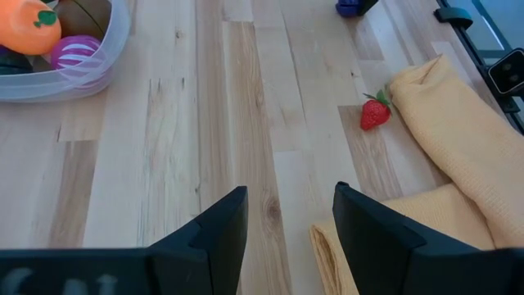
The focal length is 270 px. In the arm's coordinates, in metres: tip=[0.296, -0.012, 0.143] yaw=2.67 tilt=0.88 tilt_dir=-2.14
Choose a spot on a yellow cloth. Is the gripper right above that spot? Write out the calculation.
Yellow cloth: pixel (470, 142)
Where the gripper would land: (257, 254)
Gap right in the image ≈ 0.239 m
Gap up in the image ≈ 0.119 m
Image right, in the arm's axes = (cos(yaw), sin(yaw)) = (cos(2.67), sin(2.67)) = (-0.891, 0.454)
Image up, in the arm's axes = (-sin(yaw), cos(yaw)) = (-0.454, -0.891)
Move = gap right × image right + gap up × image up = 0.239 × (-0.891, 0.454) + 0.119 × (-0.454, -0.891) = (-0.267, 0.002) m
New position = tip + move = (0.296, -0.012) + (-0.267, 0.002) = (0.029, -0.010) m
Distance to move = √((-0.267)² + 0.002²) = 0.267 m
Lined up (within 0.02 m)? 0.267 ≥ 0.02, so no
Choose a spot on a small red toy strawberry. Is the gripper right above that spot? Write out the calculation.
Small red toy strawberry: pixel (375, 107)
Where the gripper would land: (257, 254)
Gap right in the image ≈ 0.127 m
Gap up in the image ≈ 0.150 m
Image right, in the arm's axes = (cos(yaw), sin(yaw)) = (cos(2.67), sin(2.67)) = (-0.891, 0.454)
Image up, in the arm's axes = (-sin(yaw), cos(yaw)) = (-0.454, -0.891)
Move = gap right × image right + gap up × image up = 0.127 × (-0.891, 0.454) + 0.150 × (-0.454, -0.891) = (-0.181, -0.076) m
New position = tip + move = (0.296, -0.012) + (-0.181, -0.076) = (0.115, -0.088) m
Distance to move = √((-0.181)² + (-0.076)²) = 0.196 m
Lined up (within 0.02 m)? 0.196 ≥ 0.02, so no
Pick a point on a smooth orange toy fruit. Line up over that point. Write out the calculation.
Smooth orange toy fruit: pixel (29, 24)
Where the gripper would land: (257, 254)
Gap right in the image ≈ -0.211 m
Gap up in the image ≈ 0.174 m
Image right, in the arm's axes = (cos(yaw), sin(yaw)) = (cos(2.67), sin(2.67)) = (-0.891, 0.454)
Image up, in the arm's axes = (-sin(yaw), cos(yaw)) = (-0.454, -0.891)
Move = gap right × image right + gap up × image up = -0.211 × (-0.891, 0.454) + 0.174 × (-0.454, -0.891) = (0.109, -0.251) m
New position = tip + move = (0.296, -0.012) + (0.109, -0.251) = (0.405, -0.263) m
Distance to move = √(0.109² + (-0.251)²) = 0.274 m
Already lined up (within 0.02 m)? 0.274 ≥ 0.02, so no
